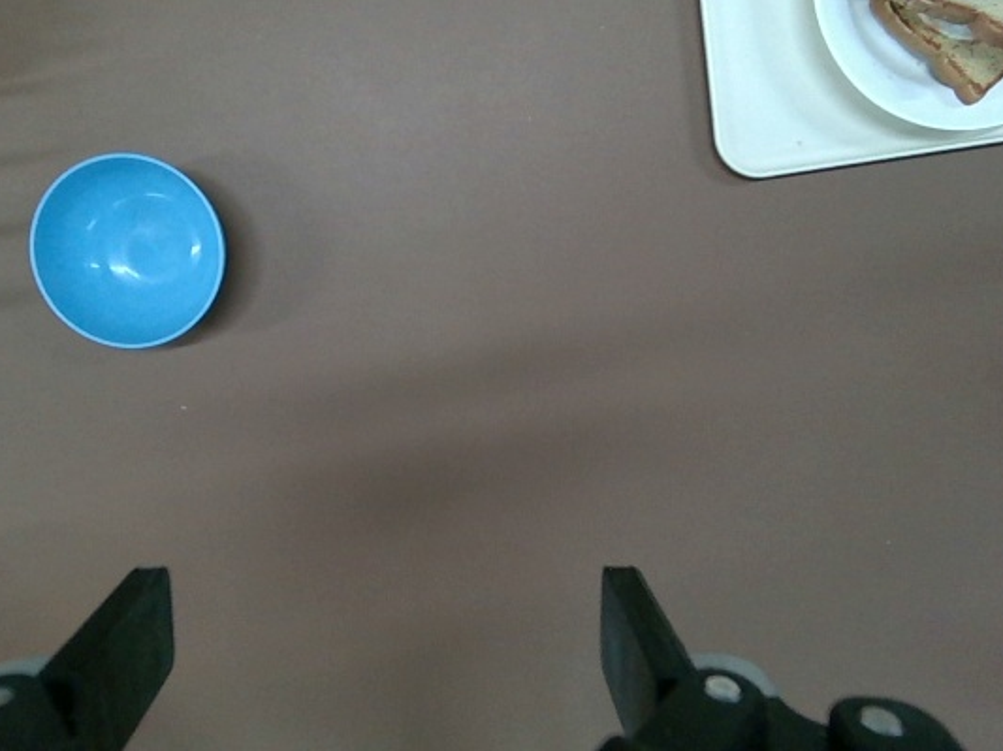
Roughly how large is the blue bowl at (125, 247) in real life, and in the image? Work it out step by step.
Actual span ≈ 13.2 cm
Opposite edges: (31, 251), (224, 251)
Span in pixels = 224 - 31 = 193 px
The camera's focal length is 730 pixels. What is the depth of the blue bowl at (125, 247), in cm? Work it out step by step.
Depth = focal length × actual span / span in pixels = 730 × 13.2 / 193 = 49.9 cm
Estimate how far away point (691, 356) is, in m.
0.563
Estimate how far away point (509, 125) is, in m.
0.543
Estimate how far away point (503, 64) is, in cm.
53.8
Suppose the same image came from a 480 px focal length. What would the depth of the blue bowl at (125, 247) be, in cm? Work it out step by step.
Depth = focal length × actual span / span in pixels = 480 × 13.2 / 193 = 32.8 cm
